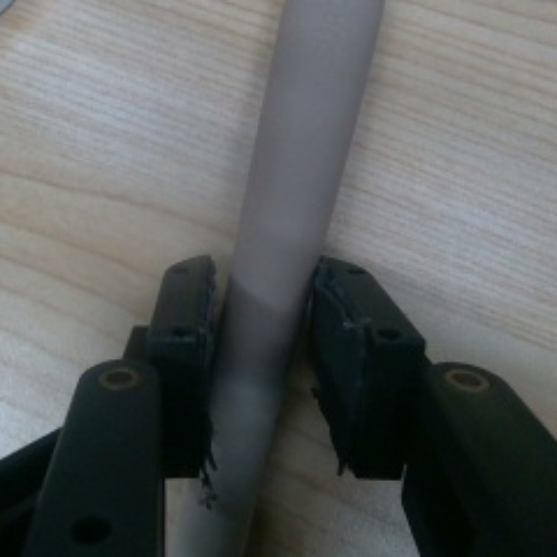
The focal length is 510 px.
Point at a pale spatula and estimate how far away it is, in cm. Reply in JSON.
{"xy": [295, 149], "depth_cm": 8.4}
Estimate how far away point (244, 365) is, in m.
0.087
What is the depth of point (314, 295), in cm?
9.1
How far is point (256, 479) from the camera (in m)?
0.091
